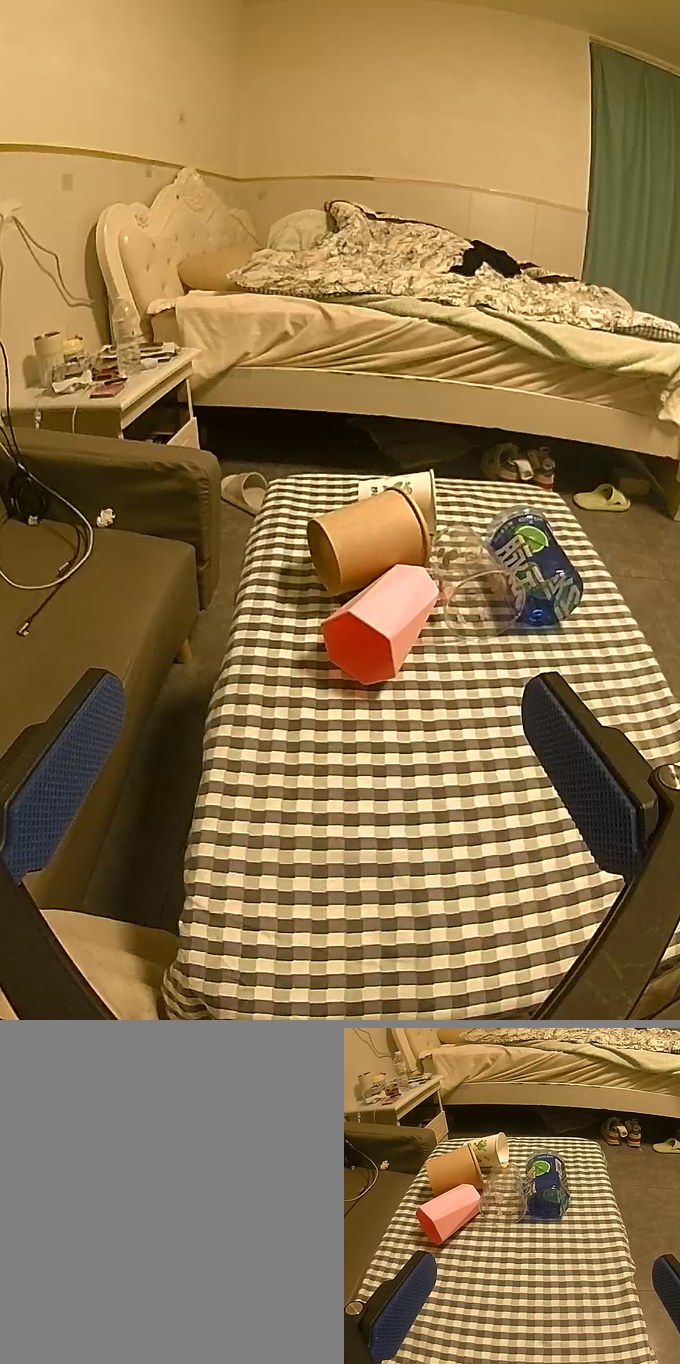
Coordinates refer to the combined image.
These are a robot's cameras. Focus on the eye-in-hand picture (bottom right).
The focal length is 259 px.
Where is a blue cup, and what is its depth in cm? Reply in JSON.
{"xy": [549, 1185], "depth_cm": 39.2}
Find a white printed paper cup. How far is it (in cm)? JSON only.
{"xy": [492, 1149], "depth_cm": 48.4}
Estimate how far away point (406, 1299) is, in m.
0.080
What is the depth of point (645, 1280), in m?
0.853
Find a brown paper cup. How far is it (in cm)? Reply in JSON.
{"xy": [454, 1173], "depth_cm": 41.4}
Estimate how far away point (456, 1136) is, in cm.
167.4
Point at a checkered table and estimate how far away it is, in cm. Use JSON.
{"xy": [513, 1296], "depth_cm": 30.9}
